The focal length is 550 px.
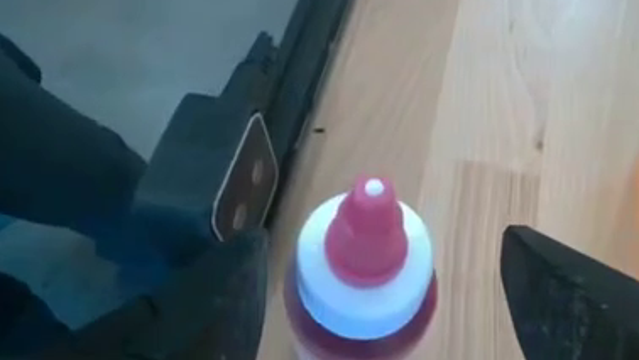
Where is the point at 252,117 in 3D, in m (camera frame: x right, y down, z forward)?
(-0.020, -0.019, 0.170)

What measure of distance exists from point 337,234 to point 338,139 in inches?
5.56

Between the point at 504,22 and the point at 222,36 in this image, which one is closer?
the point at 504,22

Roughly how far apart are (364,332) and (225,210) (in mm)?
68

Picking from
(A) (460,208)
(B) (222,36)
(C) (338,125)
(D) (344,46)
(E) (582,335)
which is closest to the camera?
(E) (582,335)

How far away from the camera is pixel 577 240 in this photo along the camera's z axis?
207 millimetres

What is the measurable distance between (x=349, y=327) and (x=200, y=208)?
6.5 centimetres

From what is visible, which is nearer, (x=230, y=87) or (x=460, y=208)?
(x=230, y=87)

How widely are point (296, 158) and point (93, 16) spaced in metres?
1.381

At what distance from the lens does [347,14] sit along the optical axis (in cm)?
27.0

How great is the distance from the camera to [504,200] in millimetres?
216

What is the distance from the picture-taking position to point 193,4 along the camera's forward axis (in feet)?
4.706

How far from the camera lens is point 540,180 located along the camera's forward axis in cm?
22.1

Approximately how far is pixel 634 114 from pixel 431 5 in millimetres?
107

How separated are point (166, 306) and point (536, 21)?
24.8 cm

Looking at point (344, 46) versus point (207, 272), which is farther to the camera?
point (344, 46)

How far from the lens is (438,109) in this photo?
239 millimetres

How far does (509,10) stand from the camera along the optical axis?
266mm

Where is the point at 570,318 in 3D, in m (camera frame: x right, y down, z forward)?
(0.038, 0.021, 0.081)

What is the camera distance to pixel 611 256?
204 millimetres

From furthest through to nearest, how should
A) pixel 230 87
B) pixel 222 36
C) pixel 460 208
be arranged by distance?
pixel 222 36, pixel 460 208, pixel 230 87

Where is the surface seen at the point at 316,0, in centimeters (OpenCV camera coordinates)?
(-0.1, -8.8, 26.7)

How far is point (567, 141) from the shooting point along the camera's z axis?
229 millimetres
